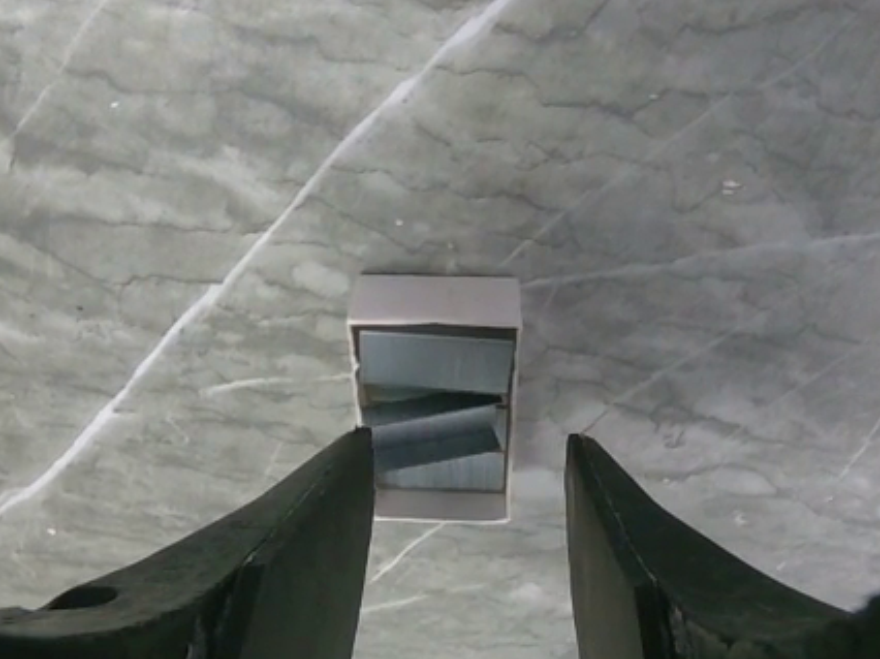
Q1. If we only count the gripper's forward direction, how far is the box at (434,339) from the fingertips in inches? Digits only.
A1. 0.4

Q2. In which direction and by how much should the end effector translate sideways to align with the box in inches? Digits only. Positive means right.
A2. -0.2

